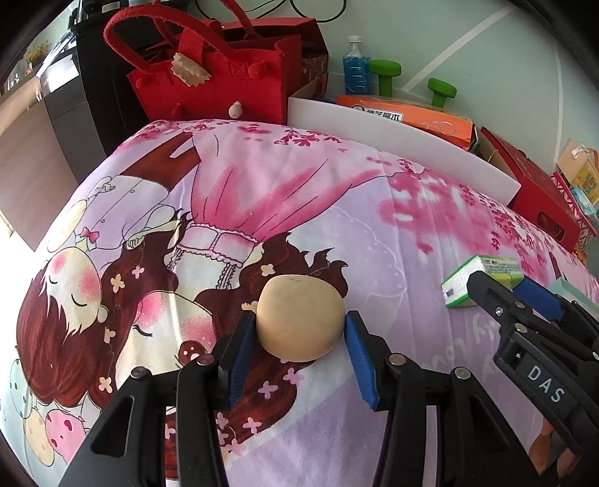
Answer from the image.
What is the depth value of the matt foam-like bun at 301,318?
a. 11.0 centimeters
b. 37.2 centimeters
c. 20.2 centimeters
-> a
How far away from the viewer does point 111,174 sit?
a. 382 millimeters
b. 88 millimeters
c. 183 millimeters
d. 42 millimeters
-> c
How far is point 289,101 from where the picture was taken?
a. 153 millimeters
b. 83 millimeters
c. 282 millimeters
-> c
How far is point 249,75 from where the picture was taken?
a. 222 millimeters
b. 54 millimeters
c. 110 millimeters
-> a
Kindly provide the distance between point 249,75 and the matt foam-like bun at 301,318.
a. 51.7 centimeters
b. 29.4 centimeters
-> b
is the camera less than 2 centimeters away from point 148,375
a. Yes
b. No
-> b
